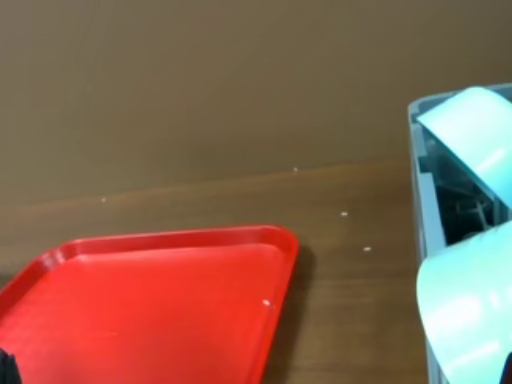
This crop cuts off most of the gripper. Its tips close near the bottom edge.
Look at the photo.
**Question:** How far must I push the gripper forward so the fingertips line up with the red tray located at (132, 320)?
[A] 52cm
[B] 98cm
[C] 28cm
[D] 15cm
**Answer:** C

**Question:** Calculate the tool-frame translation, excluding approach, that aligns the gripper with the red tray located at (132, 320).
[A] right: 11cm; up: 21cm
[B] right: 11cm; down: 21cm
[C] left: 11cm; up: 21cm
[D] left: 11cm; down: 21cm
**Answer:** D

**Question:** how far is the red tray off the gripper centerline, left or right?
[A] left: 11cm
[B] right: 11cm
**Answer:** A

